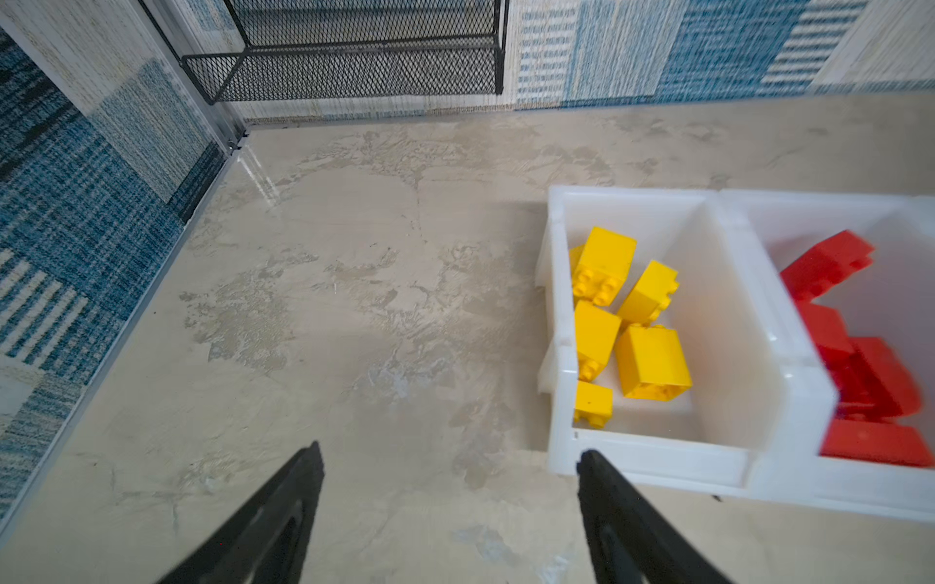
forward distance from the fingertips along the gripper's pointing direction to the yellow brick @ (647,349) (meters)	0.118
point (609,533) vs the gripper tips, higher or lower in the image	lower
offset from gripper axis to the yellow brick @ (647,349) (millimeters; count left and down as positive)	-131, 49
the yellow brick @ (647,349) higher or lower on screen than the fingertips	higher
